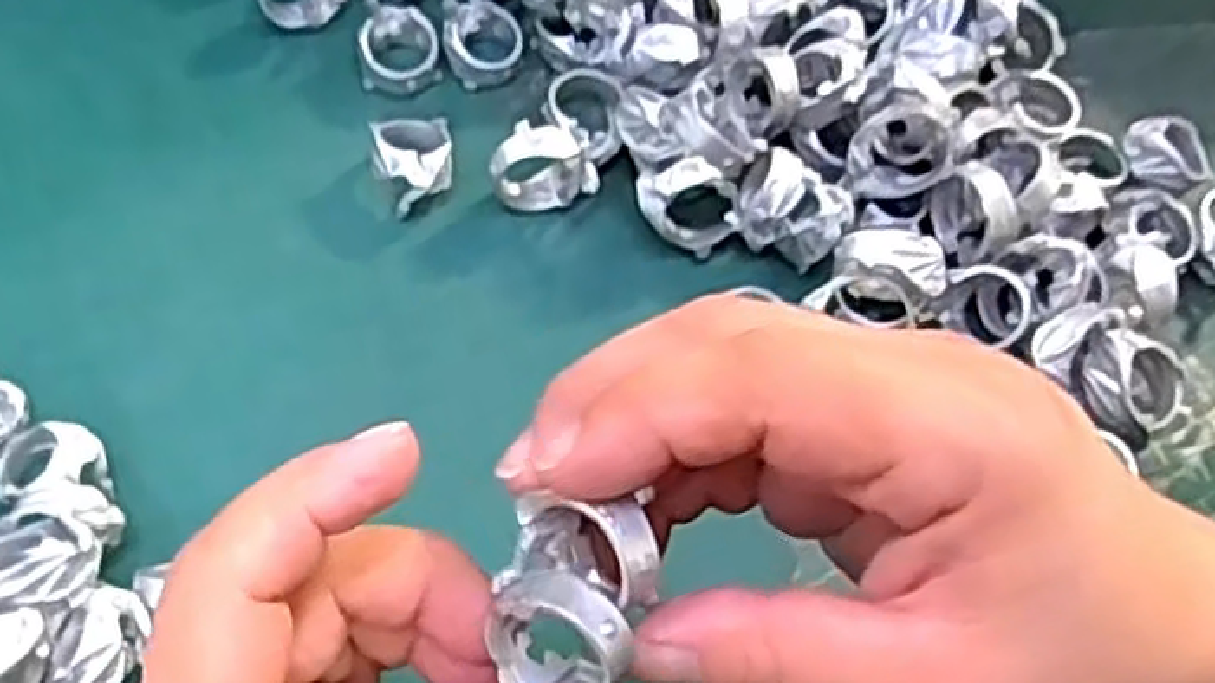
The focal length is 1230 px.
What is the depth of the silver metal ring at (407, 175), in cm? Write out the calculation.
Edge pixels: (407, 119), (407, 219)
Physical size ≈ 3.0 cm
Size in the image = 219 − 119 = 100 px
Distance = focal length × physical size / size in the image = 1230 × 3.0 / 100 = 36.9 cm
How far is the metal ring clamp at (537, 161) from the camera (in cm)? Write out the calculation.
Edge pixels: (489, 171), (597, 171)
Physical size ≈ 3.2 cm
Size in the image = 597 − 489 = 108 px
Distance = focal length × physical size / size in the image = 1230 × 3.2 / 108 = 36.4 cm
